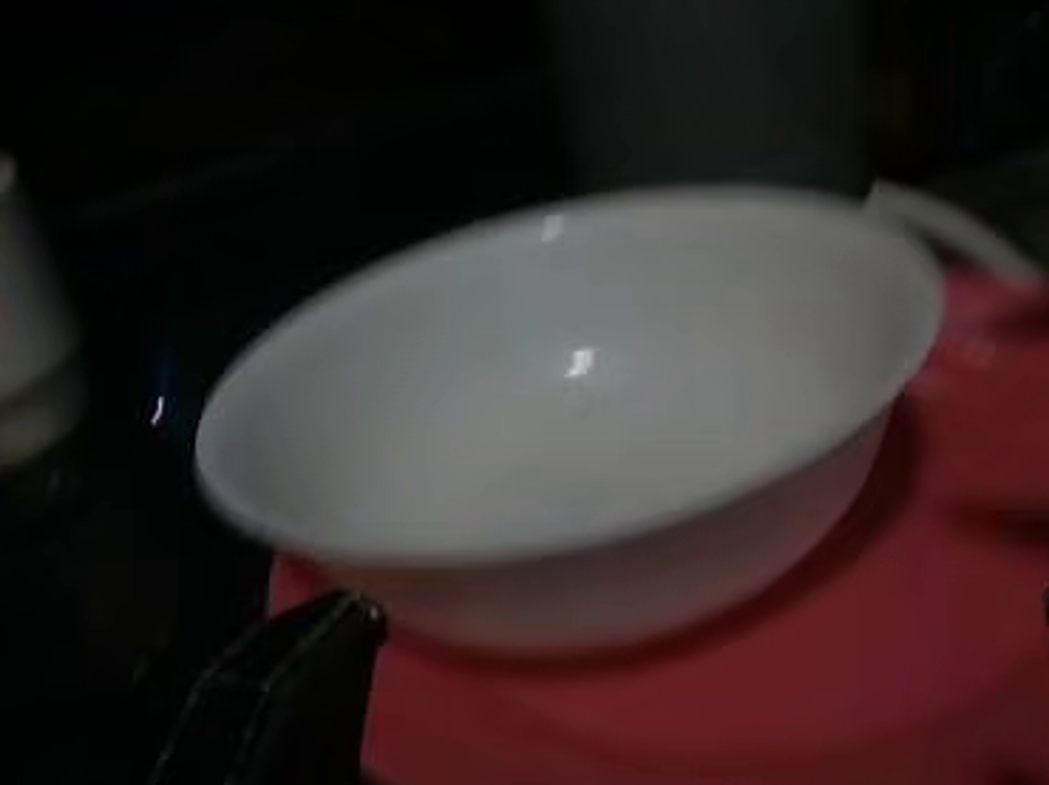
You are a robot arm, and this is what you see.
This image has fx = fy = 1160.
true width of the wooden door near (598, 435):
Not in frame.
